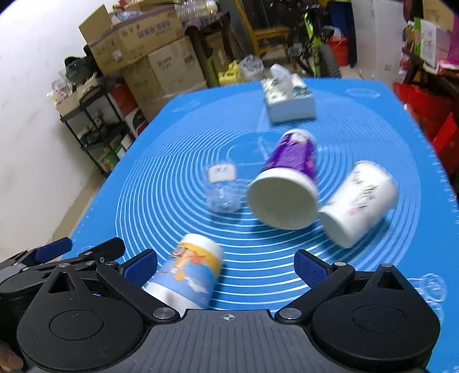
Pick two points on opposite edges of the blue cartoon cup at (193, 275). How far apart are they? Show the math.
True size ≈ 5.3 cm
Edges: (168, 258), (214, 289)
Size in pixels = sqrt((214 - 168)^2 + (289 - 258)^2) = 55 px
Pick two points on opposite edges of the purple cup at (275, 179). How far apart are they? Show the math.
True size ≈ 6.2 cm
Edges: (254, 179), (315, 179)
Size in pixels = 315 - 254 = 61 px
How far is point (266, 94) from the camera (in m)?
0.38
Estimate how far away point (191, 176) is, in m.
0.35
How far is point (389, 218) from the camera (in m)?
0.21
